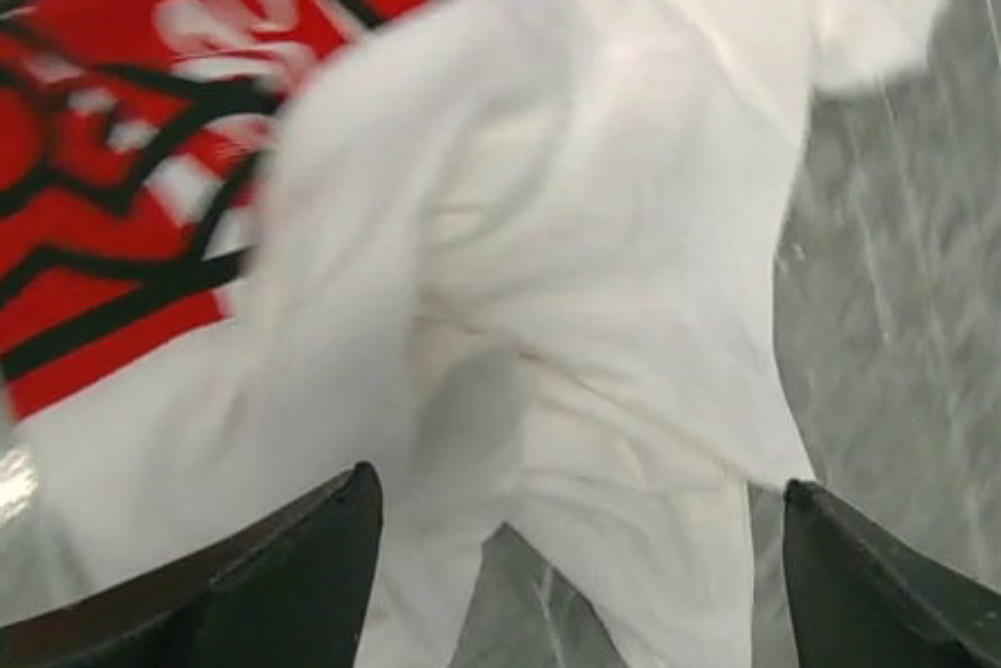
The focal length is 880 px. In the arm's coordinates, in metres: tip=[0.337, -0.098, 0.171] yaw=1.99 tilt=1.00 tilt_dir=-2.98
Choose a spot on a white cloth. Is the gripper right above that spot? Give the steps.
White cloth: at (507, 298)
Where the gripper would land: (427, 475)
Error right in the image ≈ 0.024 m
Error up in the image ≈ 0.061 m
Image right, in the arm's axes = (cos(yaw), sin(yaw)) = (cos(1.99), sin(1.99)) = (-0.407, 0.913)
Image up, in the arm's axes = (-sin(yaw), cos(yaw)) = (-0.913, -0.407)
Move = error right × image right + error up × image up = 0.024 × (-0.407, 0.913) + 0.061 × (-0.913, -0.407) = (-0.065, -0.003) m
Target = tip + move = (0.337, -0.098) + (-0.065, -0.003) = (0.272, -0.101) m
Length of the move = √((-0.065)² + (-0.003)²) = 0.065 m
Lined up (within 0.02 m)? 0.065 ≥ 0.02, so no
